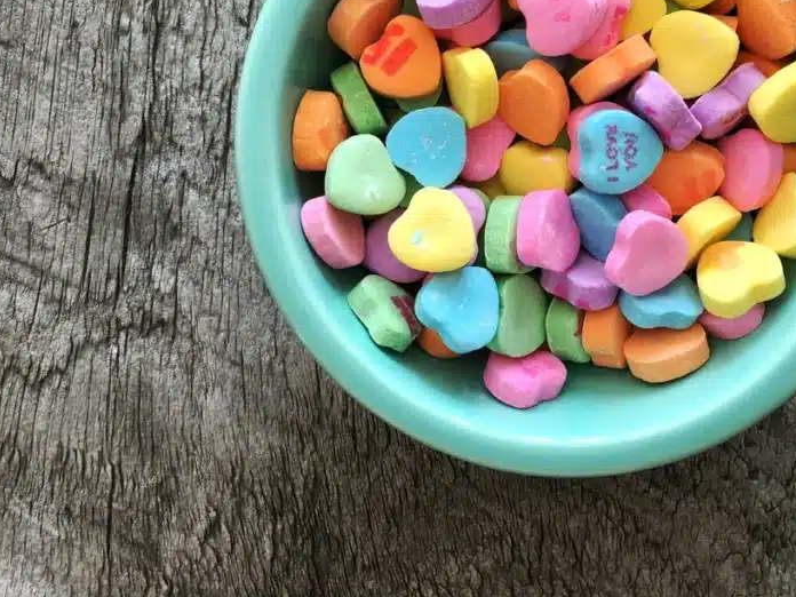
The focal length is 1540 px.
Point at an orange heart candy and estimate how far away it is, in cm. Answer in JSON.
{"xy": [403, 60], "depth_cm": 24.2}
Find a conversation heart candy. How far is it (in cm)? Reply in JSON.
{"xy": [560, 12], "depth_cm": 23.6}
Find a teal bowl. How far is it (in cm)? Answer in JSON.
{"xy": [590, 395], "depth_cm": 24.7}
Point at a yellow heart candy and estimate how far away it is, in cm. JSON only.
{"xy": [793, 101], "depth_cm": 23.6}
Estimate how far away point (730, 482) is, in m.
0.28
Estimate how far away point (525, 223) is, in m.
0.24
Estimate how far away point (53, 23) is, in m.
0.28
